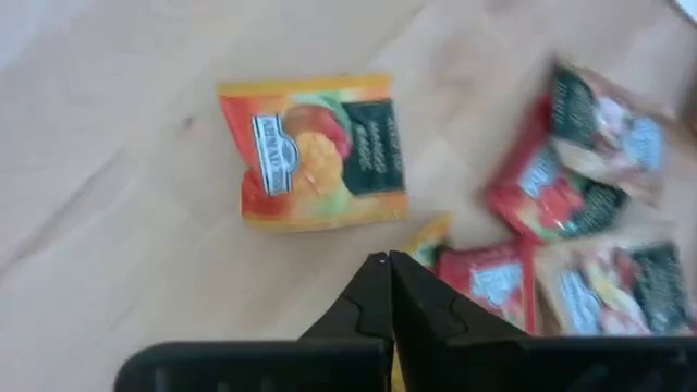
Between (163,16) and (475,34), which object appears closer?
(163,16)

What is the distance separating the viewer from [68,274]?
0.436 ft

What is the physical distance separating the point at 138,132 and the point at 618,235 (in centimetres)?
22.3

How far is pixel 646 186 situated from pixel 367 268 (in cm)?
17.3

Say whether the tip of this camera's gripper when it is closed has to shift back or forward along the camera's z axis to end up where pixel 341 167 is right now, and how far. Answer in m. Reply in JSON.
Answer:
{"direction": "forward", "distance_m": 0.042}

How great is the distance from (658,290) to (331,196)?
6.60 inches

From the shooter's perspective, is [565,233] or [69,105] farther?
[565,233]

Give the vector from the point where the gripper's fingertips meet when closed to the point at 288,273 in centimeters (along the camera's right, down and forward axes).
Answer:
(-3.7, 1.2, 4.0)

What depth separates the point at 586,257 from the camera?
0.555ft

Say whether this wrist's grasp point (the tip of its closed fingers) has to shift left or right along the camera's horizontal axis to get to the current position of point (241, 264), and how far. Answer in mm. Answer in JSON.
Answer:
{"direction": "left", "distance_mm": 56}

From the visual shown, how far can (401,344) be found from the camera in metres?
0.08

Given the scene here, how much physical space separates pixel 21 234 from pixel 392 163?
0.15 meters

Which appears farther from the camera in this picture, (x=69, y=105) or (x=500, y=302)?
(x=500, y=302)

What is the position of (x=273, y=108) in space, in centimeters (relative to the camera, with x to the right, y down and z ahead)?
(-3.2, -3.9, 14.7)

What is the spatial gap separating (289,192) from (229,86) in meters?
0.05

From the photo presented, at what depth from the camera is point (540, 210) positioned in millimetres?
170

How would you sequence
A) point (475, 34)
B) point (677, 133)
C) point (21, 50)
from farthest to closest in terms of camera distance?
point (677, 133), point (475, 34), point (21, 50)

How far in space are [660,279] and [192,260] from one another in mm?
219

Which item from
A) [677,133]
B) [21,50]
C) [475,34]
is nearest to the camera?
[21,50]

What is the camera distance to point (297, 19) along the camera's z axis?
0.504 feet

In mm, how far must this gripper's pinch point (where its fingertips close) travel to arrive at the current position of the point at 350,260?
48

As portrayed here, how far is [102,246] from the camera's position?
0.445 feet

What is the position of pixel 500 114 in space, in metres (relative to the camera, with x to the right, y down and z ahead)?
(0.073, -0.043, 0.173)

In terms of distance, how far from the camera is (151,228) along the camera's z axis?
0.458ft

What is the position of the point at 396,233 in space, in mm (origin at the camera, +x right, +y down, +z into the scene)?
(21, 15, 160)

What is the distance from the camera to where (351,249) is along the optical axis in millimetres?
156

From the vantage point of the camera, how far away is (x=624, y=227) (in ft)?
0.57
